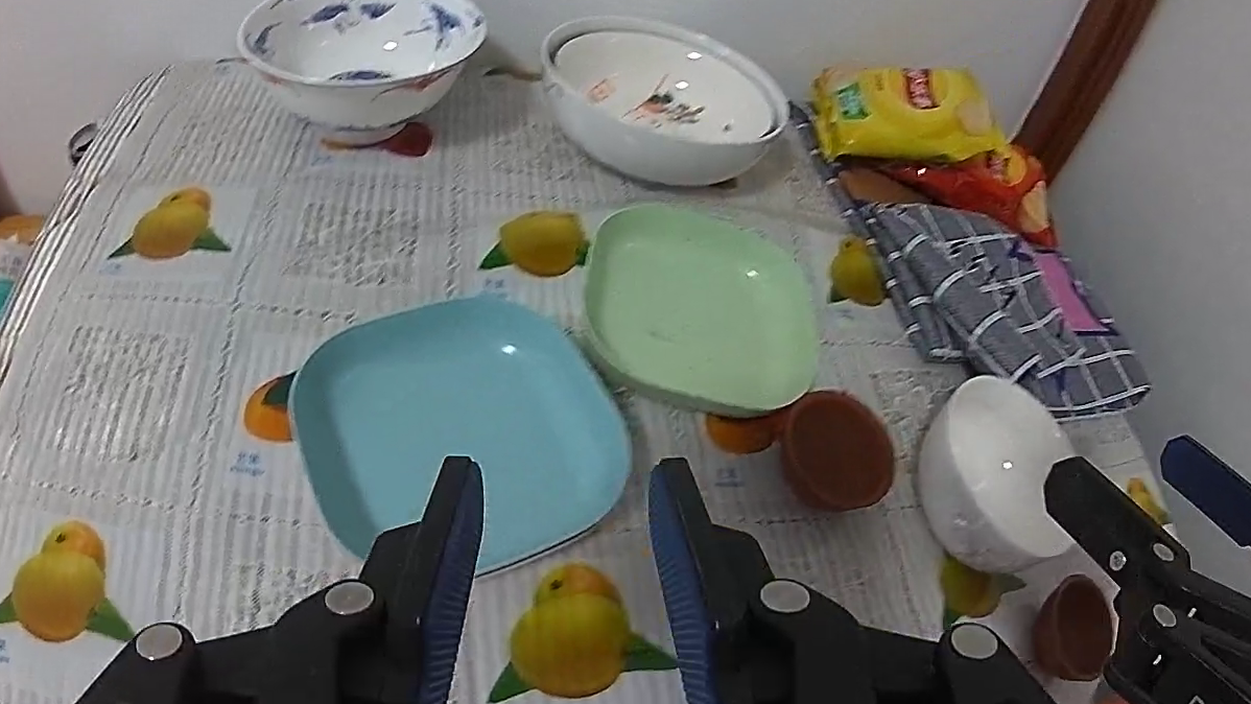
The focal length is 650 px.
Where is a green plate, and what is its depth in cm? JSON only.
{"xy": [700, 310], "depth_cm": 39.5}
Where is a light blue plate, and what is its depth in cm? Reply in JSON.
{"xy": [479, 377], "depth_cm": 32.3}
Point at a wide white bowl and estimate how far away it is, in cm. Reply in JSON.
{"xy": [357, 51], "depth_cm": 47.5}
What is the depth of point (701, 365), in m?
0.37
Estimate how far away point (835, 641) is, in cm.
6.6
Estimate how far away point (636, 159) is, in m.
0.42
